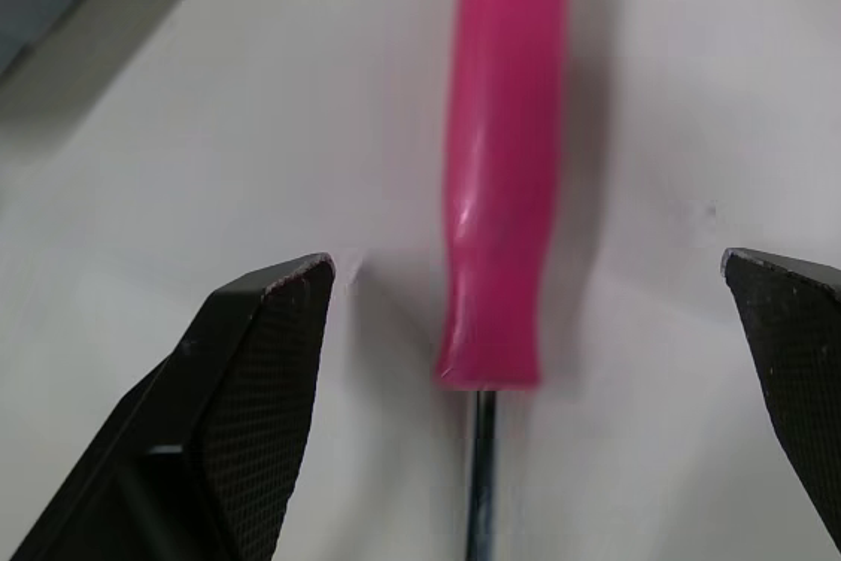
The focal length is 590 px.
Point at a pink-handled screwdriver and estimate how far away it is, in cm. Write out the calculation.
Pixel: (500, 136)
Edges: (447, 236), (548, 240)
Size in pixels = √((548 - 447)² + (240 - 236)²) = 101 px
Real size ≈ 1.7 cm
Depth = focal length · real size / size in pixels = 590 · 1.7 / 101 = 9.9 cm
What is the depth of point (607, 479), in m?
0.099
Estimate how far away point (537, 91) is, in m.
0.097
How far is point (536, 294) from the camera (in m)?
0.096
